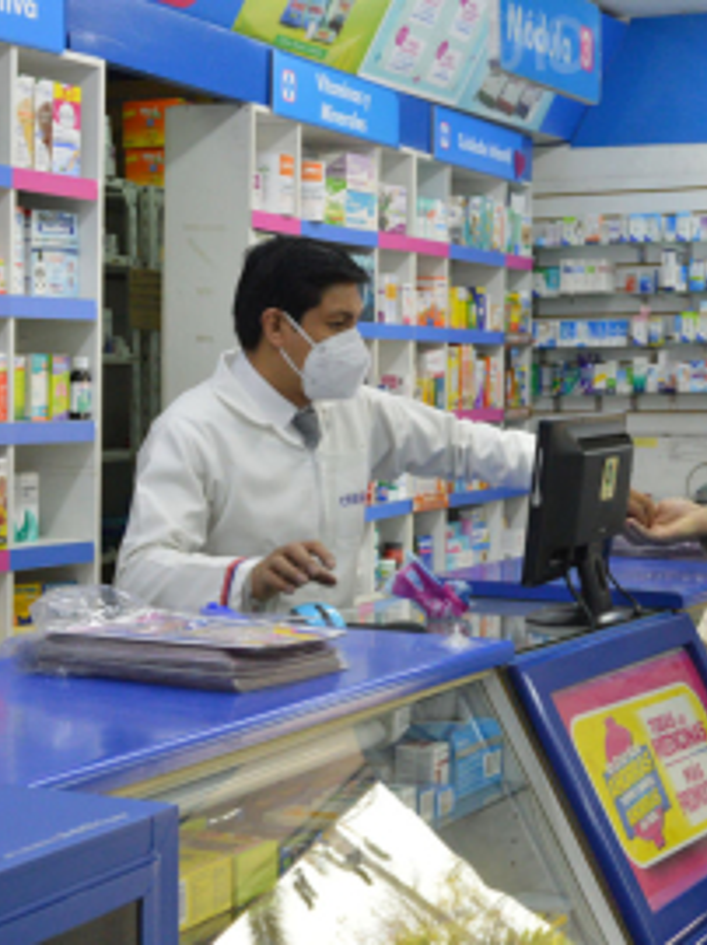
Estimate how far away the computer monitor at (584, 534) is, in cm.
264.6
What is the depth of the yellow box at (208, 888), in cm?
158.9
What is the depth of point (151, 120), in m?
6.359
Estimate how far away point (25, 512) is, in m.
5.137
